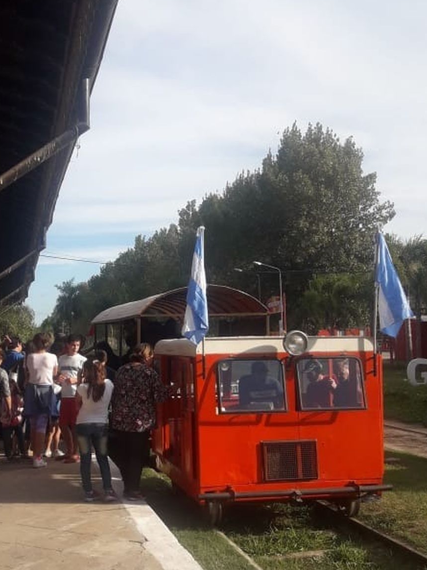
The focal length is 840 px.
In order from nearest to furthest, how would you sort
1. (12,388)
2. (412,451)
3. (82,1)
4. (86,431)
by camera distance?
(82,1) < (86,431) < (12,388) < (412,451)

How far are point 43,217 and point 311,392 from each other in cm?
475

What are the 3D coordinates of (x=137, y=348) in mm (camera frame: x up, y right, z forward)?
(-707, -844, 9316)

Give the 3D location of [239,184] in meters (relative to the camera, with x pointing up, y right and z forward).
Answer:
(5.34, 1.34, 45.14)

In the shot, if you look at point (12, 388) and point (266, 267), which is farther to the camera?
point (266, 267)

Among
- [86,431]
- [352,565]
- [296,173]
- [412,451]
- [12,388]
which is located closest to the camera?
[352,565]

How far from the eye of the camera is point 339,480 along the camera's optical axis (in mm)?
8302

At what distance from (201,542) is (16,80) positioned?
4367 mm

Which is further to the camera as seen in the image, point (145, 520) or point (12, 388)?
point (12, 388)

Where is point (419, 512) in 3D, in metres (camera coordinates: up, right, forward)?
(-2.38, 2.15, 8.85)

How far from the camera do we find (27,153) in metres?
8.21

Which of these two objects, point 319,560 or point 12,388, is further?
point 12,388

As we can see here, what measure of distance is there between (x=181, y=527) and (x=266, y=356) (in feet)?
6.40

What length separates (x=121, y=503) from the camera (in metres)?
8.37

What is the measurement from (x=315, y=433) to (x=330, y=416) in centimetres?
22

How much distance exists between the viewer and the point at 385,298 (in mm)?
8610

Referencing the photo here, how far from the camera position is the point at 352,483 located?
8309 mm

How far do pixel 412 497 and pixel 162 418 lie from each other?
3031 mm

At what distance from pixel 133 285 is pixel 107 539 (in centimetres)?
6294

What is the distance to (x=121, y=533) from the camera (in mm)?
7010

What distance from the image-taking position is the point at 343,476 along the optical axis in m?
8.31

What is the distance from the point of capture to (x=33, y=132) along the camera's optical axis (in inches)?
290

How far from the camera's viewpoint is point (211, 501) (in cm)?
798
